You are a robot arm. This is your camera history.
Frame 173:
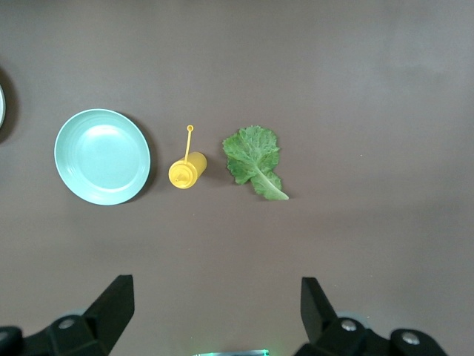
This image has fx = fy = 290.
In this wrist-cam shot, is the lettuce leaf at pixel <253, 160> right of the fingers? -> yep
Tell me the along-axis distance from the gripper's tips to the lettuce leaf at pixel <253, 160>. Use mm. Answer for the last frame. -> ~434mm
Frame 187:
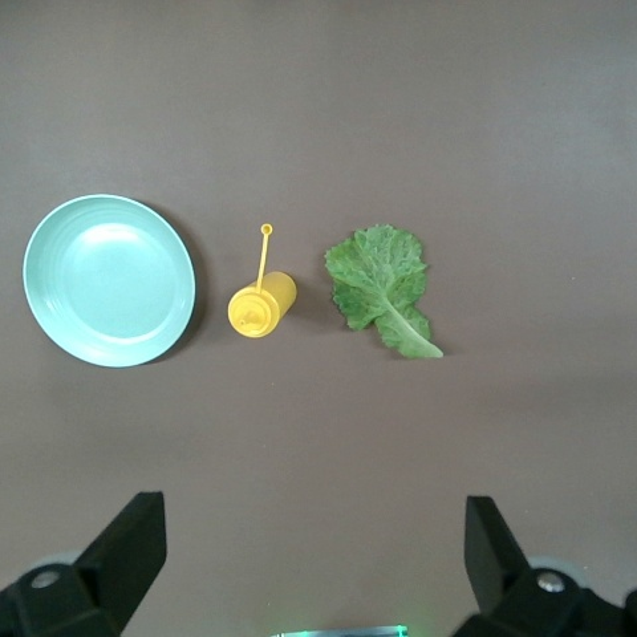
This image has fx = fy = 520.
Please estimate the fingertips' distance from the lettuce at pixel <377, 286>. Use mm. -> ~439mm
